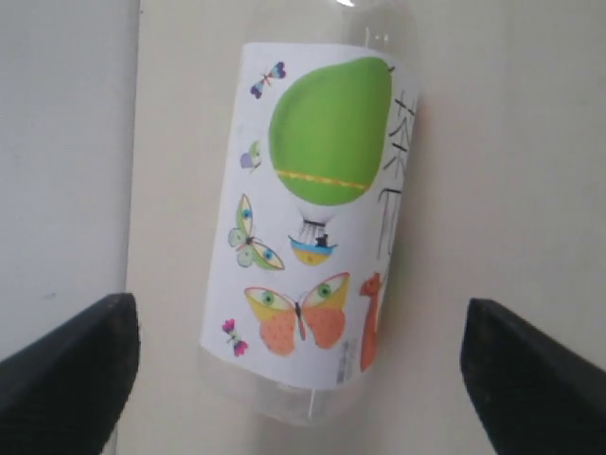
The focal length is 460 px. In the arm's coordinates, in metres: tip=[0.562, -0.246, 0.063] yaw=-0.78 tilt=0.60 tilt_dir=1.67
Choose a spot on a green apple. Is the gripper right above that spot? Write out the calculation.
Green apple: pixel (322, 190)
Going straight down, the gripper lands at: (365, 301)
Error right in the image ≈ -0.010 m
Error up in the image ≈ 0.037 m
Image right, in the arm's axes = (cos(yaw), sin(yaw)) = (cos(-0.78), sin(-0.78)) = (0.711, -0.703)
Image up, in the arm's axes = (-sin(yaw), cos(yaw)) = (0.703, 0.711)
Move = error right * image right + error up * image up = -0.010 * (0.711, -0.703) + 0.037 * (0.703, 0.711) = (0.019, 0.033) m
Target = tip + move = (0.562, -0.246) + (0.019, 0.033) = (0.581, -0.213) m
Distance to move = sqrt(0.019^2 + 0.033^2) = 0.038 m
Lined up (within 0.02 m)? 0.038 >= 0.02, so no
